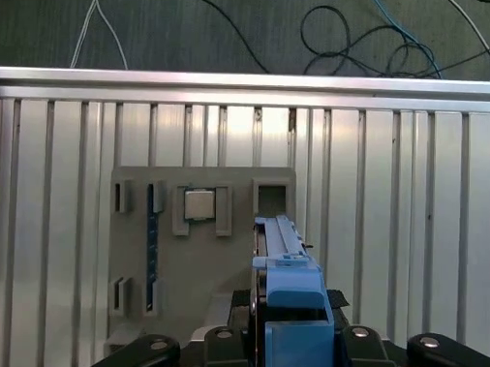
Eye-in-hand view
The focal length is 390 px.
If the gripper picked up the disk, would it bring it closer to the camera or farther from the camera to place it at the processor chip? Farther.
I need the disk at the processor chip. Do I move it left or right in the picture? Left.
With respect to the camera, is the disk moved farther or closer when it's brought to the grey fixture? Farther.
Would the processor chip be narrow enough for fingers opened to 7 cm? Yes.
